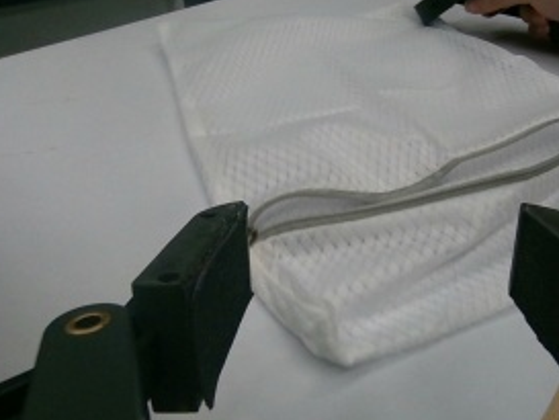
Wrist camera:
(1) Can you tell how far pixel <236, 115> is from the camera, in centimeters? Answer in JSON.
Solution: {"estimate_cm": 32.8}
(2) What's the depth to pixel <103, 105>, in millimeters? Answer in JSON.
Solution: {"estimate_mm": 357}
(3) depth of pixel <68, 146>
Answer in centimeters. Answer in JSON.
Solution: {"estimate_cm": 31.6}
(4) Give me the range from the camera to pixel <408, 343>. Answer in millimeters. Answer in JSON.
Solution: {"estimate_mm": 180}
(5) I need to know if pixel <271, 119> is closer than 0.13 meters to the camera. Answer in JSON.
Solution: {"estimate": false}
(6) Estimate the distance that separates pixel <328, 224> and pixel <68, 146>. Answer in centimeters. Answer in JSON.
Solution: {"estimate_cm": 19.0}
